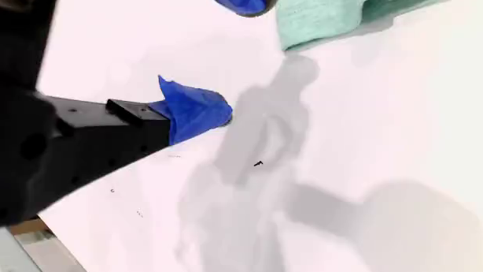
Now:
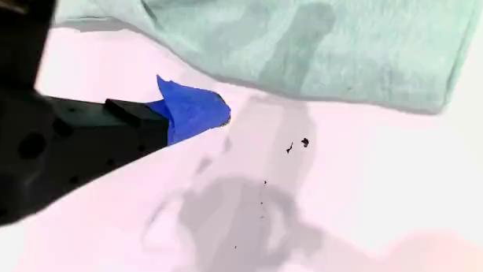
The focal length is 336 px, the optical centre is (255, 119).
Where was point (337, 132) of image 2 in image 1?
out of view
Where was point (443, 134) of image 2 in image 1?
out of view
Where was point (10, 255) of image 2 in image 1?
[306, 261]
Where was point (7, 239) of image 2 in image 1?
[297, 236]
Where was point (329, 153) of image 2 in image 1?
out of view
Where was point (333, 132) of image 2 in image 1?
out of view
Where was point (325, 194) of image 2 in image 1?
out of view
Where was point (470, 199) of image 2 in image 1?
out of view
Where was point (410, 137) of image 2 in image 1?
out of view
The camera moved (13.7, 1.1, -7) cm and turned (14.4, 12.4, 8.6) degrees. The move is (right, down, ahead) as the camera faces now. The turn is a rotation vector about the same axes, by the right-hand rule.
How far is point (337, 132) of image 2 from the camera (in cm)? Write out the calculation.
Match in image 1: out of view, so can't triangulate
Estimated depth ≈ 12.3 cm
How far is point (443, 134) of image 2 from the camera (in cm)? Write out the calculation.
Match in image 1: out of view, so can't triangulate
Estimated depth ≈ 10.8 cm
